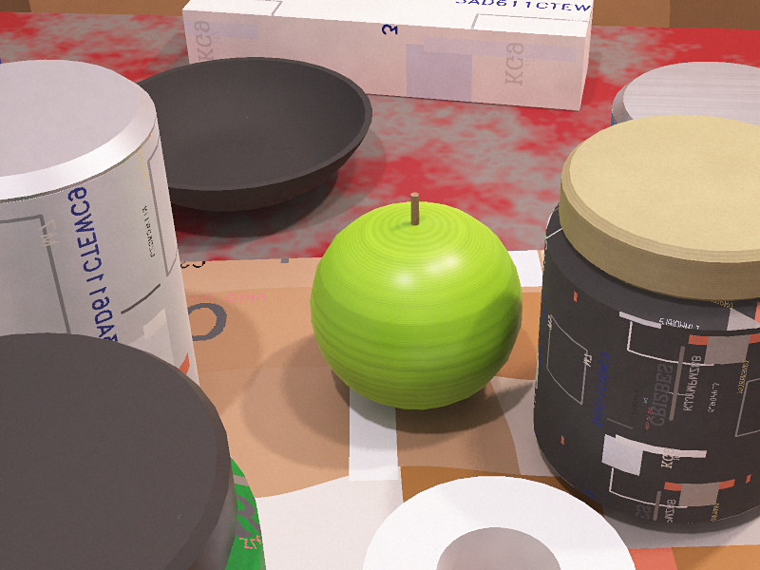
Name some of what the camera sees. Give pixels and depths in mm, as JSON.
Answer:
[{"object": "box", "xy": [413, 45], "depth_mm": 530}]

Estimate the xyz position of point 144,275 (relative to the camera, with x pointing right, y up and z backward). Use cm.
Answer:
(-6.4, 0.2, -31.7)

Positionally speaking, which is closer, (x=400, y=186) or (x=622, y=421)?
(x=622, y=421)

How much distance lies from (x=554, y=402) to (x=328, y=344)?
2.77 inches

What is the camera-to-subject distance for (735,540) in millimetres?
326

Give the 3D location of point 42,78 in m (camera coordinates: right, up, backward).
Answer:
(-0.094, 0.058, -0.325)

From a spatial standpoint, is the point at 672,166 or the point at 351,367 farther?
the point at 351,367

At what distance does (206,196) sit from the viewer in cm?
43.6

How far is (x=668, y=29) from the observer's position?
1.969 ft

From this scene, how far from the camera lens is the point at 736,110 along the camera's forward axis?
0.46 metres

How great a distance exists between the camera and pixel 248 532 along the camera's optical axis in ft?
0.65

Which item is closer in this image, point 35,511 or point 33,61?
point 35,511

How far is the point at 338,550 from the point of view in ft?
1.07

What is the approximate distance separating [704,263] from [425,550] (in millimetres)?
102

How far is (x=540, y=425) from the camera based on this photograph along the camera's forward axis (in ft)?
1.13

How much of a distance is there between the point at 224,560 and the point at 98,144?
0.14m

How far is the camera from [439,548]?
30.2 cm

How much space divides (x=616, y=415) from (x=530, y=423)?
2.36 inches
